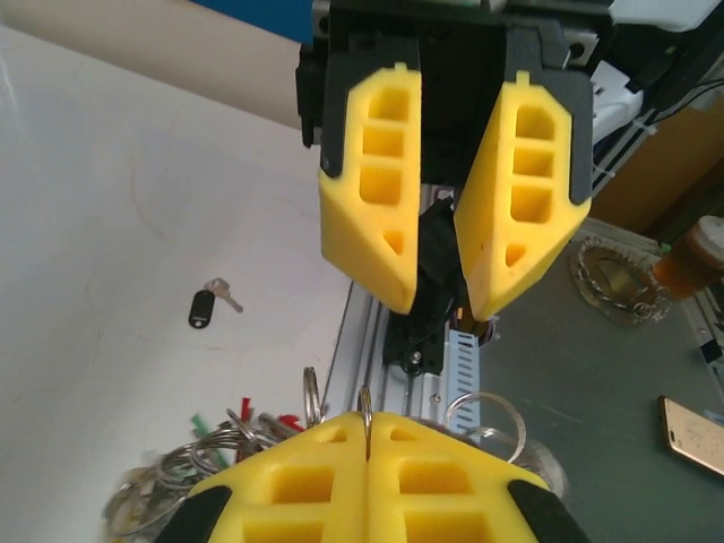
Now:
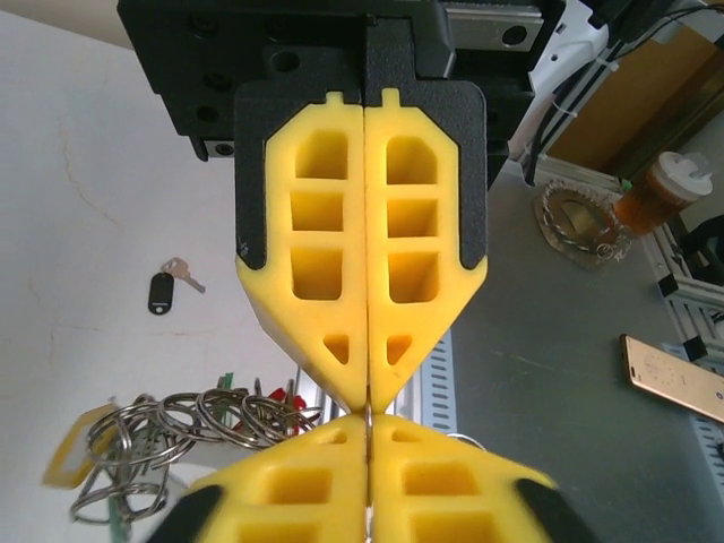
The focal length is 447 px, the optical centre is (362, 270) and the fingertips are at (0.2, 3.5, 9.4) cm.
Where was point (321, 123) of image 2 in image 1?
[390, 82]
